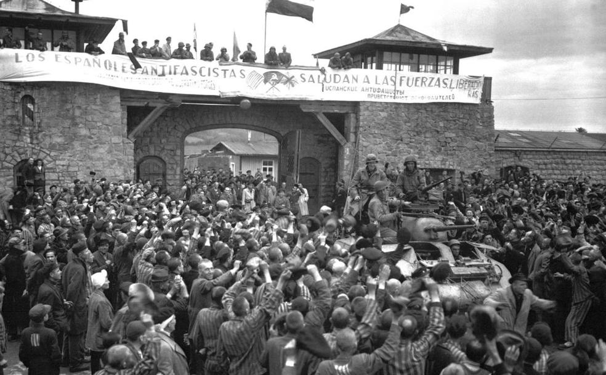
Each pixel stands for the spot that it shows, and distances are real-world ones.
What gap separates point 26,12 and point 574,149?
23.4 m

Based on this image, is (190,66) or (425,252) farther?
(190,66)

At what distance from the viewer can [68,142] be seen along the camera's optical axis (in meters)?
20.5

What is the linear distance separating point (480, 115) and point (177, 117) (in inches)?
466

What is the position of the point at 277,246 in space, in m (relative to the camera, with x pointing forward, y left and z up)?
(9.47, 0.38, -0.87)

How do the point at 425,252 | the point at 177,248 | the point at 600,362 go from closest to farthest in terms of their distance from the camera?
the point at 600,362 → the point at 177,248 → the point at 425,252

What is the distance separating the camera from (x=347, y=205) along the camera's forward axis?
13.5m

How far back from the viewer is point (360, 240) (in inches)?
326

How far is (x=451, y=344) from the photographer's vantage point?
6.05 m

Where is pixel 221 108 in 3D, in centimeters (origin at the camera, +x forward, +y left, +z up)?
(2511, 319, 310)

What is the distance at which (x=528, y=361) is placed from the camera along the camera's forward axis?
5418 millimetres

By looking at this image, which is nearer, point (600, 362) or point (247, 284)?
point (600, 362)

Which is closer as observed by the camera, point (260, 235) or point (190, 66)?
point (260, 235)

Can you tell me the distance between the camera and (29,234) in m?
13.0

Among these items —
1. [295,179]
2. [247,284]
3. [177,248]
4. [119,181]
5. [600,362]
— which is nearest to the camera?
[600,362]

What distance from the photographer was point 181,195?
19.6m

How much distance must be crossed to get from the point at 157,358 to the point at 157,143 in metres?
19.2

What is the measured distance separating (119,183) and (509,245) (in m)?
12.1

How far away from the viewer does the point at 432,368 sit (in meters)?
6.64

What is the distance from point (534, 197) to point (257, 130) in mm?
11245

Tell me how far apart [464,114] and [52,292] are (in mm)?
19185

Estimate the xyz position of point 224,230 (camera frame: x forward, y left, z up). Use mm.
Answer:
(12102, 1481, -807)

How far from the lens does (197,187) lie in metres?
21.0
